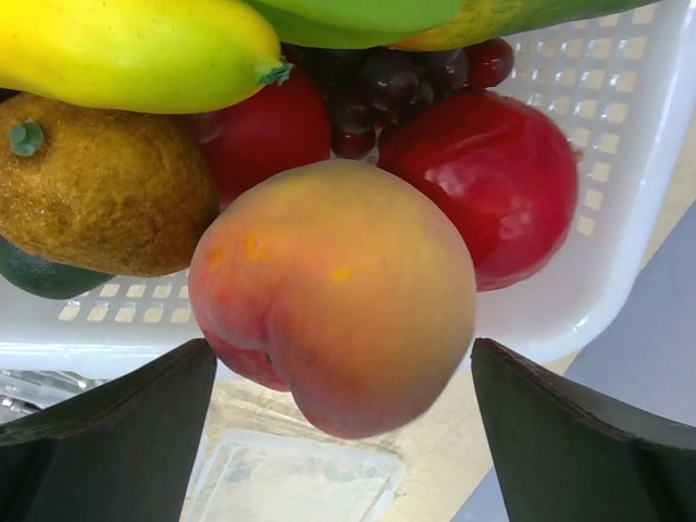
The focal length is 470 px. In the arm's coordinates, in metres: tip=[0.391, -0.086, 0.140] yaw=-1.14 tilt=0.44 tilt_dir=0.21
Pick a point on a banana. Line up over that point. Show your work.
Banana: pixel (157, 57)
Where the gripper would land: (344, 351)
Offset right in the image ≈ -0.034 m
Offset up in the image ≈ 0.083 m
Image right, in the arm's axes = (cos(yaw), sin(yaw)) = (cos(-1.14), sin(-1.14)) = (0.418, -0.909)
Image up, in the arm's axes = (-sin(yaw), cos(yaw)) = (0.909, 0.418)
Move = offset right × image right + offset up × image up = -0.034 × (0.418, -0.909) + 0.083 × (0.909, 0.418) = (0.061, 0.066) m
New position = tip + move = (0.391, -0.086) + (0.061, 0.066) = (0.452, -0.020) m
Length of the move = √(0.061² + 0.066²) = 0.090 m
Already lined up (within 0.02 m)? 0.090 ≥ 0.02, so no
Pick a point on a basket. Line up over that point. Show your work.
Basket: pixel (611, 70)
Where the gripper would land: (344, 351)
Offset right in the image ≈ 0.099 m
Offset up in the image ≈ 0.082 m
Image right, in the arm's axes = (cos(yaw), sin(yaw)) = (cos(-1.14), sin(-1.14)) = (0.418, -0.909)
Image up, in the arm's axes = (-sin(yaw), cos(yaw)) = (0.909, 0.418)
Move = offset right × image right + offset up × image up = 0.099 × (0.418, -0.909) + 0.082 × (0.909, 0.418) = (0.116, -0.056) m
New position = tip + move = (0.391, -0.086) + (0.116, -0.056) = (0.507, -0.142) m
Length of the move = √(0.116² + (-0.056)²) = 0.129 m
Already lined up (within 0.02 m)? 0.129 ≥ 0.02, so no
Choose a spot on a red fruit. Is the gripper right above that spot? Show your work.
Red fruit: pixel (484, 152)
Where the gripper would land: (344, 351)
Offset right in the image ≈ 0.048 m
Offset up in the image ≈ 0.057 m
Image right, in the arm's axes = (cos(yaw), sin(yaw)) = (cos(-1.14), sin(-1.14)) = (0.418, -0.909)
Image up, in the arm's axes = (-sin(yaw), cos(yaw)) = (0.909, 0.418)
Move = offset right × image right + offset up × image up = 0.048 × (0.418, -0.909) + 0.057 × (0.909, 0.418) = (0.072, -0.020) m
New position = tip + move = (0.391, -0.086) + (0.072, -0.020) = (0.463, -0.106) m
Length of the move = √(0.072² + (-0.020)²) = 0.075 m
Lined up (within 0.02 m)? 0.075 ≥ 0.02, so no
